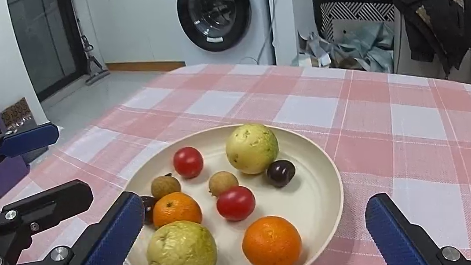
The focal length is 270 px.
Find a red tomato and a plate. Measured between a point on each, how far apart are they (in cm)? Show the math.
Red tomato: pixel (236, 203), depth: about 20.4 cm
Plate: pixel (312, 201), depth: about 22.2 cm
Difference across the image: about 6.4 cm
Depth difference = 22.2 - 20.4 = 1.8 cm
Total distance = sqrt(difference across the image^2 + depth difference^2) = sqrt(6.4^2 + 1.8^2) = 6.6 cm
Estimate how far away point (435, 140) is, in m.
0.264
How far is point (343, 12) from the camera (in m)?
1.602
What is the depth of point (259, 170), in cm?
24.6
